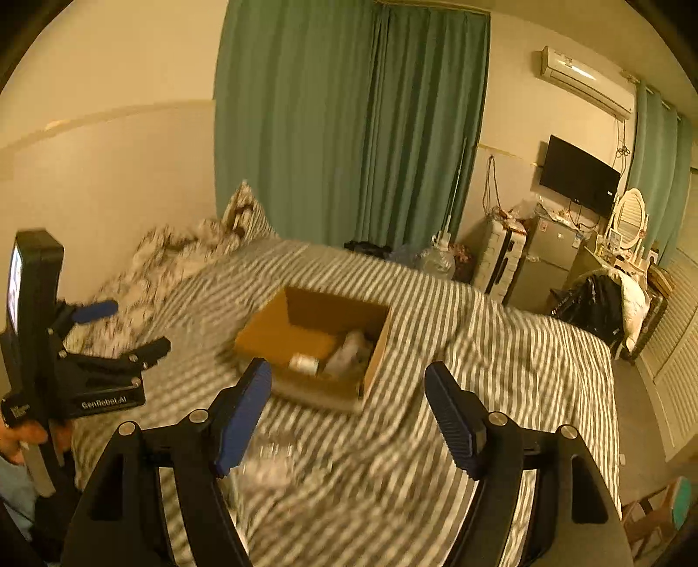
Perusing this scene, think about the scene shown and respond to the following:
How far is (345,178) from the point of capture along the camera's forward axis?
6.468 ft

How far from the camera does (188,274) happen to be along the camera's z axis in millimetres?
584

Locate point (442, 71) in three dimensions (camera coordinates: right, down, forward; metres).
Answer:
(0.752, -1.770, 1.514)

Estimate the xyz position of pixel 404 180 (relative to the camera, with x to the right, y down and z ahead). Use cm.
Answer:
(47.8, -95.6, 213.3)

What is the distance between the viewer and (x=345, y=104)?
5.076ft

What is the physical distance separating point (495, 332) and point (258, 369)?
546 mm

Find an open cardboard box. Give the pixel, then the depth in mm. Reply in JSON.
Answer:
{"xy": [271, 332], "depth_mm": 508}

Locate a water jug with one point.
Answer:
(436, 257)

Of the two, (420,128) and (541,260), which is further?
(420,128)

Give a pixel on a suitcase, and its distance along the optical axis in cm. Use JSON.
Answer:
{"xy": [497, 257], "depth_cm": 165.7}

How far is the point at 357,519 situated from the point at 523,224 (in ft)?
6.649

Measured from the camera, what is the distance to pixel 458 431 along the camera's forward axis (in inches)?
3.23

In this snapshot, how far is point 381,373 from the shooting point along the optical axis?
0.484 meters

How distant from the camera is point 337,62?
122.7 centimetres

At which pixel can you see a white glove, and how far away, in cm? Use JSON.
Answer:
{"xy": [349, 353], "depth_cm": 45.5}

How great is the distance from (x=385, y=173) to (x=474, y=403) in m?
2.370

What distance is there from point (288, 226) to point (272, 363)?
1.240 m

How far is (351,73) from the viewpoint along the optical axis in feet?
4.739

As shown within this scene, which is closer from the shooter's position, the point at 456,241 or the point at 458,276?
the point at 458,276

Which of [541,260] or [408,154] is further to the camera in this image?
[408,154]

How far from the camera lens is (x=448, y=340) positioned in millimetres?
534

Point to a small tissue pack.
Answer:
[304, 363]

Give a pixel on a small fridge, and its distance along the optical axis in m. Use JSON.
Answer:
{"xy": [545, 257], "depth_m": 1.516}
